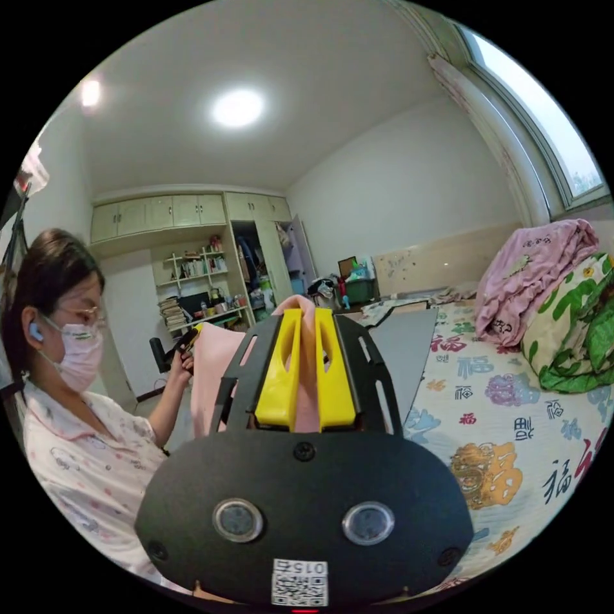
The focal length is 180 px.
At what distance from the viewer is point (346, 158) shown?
7.994ft

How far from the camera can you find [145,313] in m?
2.33

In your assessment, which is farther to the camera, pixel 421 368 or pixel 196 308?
pixel 196 308

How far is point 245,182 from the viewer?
282.4cm

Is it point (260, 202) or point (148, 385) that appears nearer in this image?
point (148, 385)

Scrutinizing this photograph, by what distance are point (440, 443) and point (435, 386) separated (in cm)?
25.8

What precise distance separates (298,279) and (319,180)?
2006 millimetres

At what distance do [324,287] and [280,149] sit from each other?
2.38m

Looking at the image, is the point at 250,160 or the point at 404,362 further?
the point at 250,160

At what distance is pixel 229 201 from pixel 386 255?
274.7cm

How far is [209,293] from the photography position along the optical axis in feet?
9.70

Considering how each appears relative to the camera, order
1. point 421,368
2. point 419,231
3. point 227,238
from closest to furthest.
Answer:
point 421,368
point 419,231
point 227,238

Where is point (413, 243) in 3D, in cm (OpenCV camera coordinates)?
(146.7, -88.5, 221.0)

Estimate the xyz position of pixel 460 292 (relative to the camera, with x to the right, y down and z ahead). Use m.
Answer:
(1.451, -0.150, 1.378)

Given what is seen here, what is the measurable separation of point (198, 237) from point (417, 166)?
3598 millimetres

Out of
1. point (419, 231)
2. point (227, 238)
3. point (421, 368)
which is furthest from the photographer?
point (227, 238)

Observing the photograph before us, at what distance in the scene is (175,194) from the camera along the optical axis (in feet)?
7.18

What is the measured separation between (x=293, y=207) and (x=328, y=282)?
1.82 m

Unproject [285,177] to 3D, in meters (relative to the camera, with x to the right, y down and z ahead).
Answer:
(-0.405, -2.509, 3.018)

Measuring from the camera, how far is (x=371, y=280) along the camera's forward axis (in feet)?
8.58

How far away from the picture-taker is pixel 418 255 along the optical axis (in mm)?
2166

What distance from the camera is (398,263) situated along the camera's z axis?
2.39 meters

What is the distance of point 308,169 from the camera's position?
294.5cm
